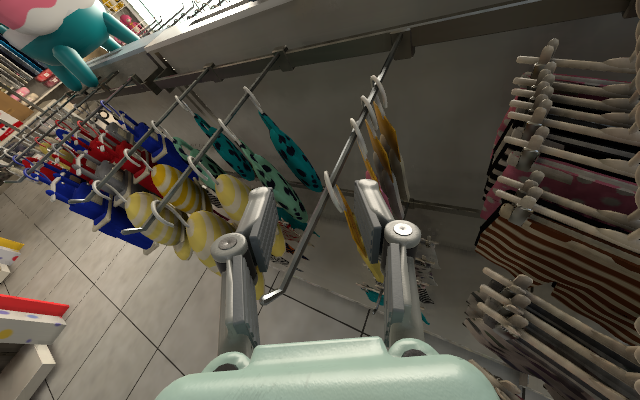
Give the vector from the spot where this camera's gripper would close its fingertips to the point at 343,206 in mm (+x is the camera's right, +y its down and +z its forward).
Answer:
(30, 0, 138)

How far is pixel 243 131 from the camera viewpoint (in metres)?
0.909

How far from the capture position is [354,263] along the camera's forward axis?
115.4 centimetres

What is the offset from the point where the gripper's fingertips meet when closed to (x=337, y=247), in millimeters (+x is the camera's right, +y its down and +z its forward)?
(94, 240, 1098)

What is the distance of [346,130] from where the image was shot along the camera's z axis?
670 millimetres

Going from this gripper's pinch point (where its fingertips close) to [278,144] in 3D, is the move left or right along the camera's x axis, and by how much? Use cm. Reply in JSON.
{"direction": "left", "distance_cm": 8.2}

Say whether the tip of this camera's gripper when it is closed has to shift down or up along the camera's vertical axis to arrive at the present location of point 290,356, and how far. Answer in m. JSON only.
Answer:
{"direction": "down", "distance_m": 0.029}

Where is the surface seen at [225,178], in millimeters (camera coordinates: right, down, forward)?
(-163, -37, 408)

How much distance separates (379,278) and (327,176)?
212mm

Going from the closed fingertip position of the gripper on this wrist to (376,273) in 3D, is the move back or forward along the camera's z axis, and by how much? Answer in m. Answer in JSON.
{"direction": "forward", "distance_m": 0.217}

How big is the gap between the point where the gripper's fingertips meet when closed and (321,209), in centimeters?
9.2

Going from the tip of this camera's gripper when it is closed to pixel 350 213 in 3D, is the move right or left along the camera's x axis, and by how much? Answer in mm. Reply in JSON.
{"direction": "right", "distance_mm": 43}

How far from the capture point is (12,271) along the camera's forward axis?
9.027 feet

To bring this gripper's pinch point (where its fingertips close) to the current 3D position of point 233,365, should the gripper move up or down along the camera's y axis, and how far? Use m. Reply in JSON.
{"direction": "down", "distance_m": 0.035}

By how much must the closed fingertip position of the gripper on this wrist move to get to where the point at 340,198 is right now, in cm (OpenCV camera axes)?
(2.6, -0.9, 13.7)

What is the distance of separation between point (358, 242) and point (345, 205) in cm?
5.0

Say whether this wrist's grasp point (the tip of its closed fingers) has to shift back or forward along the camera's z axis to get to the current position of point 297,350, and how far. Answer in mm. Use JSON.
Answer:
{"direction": "back", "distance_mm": 80}

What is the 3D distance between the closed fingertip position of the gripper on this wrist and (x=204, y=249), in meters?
0.277

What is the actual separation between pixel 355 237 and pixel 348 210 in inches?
2.09

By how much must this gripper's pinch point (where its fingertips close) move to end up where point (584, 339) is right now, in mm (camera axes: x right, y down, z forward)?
(231, 113, 68)
